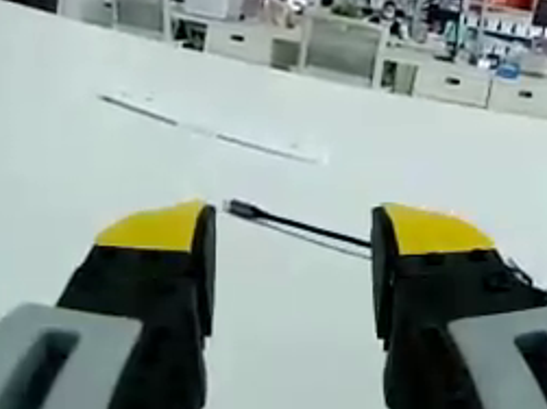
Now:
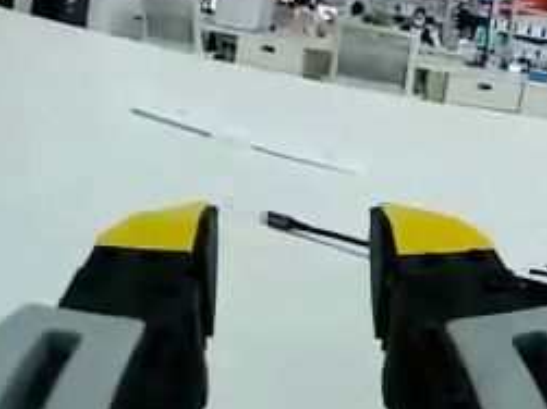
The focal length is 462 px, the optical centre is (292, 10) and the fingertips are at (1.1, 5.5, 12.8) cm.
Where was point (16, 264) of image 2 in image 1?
out of view
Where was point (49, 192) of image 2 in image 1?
[20, 180]
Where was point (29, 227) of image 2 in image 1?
[1, 215]
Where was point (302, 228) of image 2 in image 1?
[267, 217]
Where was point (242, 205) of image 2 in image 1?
[218, 197]
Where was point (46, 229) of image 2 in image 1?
[21, 218]
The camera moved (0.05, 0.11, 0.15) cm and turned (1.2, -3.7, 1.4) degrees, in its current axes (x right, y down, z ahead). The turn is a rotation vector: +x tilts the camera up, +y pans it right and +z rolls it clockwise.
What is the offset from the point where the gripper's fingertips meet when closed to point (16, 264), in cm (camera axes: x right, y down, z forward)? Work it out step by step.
Same point in image 1: out of view, so can't triangulate
Estimated depth ≈ 18.9 cm
Right of the camera ≈ -15.0 cm
Down from the camera ≈ 13.8 cm
Offset = (right, down, depth) − fingertips = (-15.0, 13.8, 18.9) − (1.1, 5.5, 12.8) = (-16.1, 8.3, 6.1) cm
Would closing now pinch that exact spot? no
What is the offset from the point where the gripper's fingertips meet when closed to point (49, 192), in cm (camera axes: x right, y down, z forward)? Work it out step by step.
Same point in image 1: (20, 180)
Lens distortion: too large to triangulate
Estimated depth ≈ 28.7 cm
Right of the camera ≈ -18.0 cm
Down from the camera ≈ 13.4 cm
Offset = (right, down, depth) − fingertips = (-18.0, 13.4, 28.7) − (1.1, 5.5, 12.8) = (-19.1, 7.9, 15.9) cm
Would closing now pinch that exact spot? no
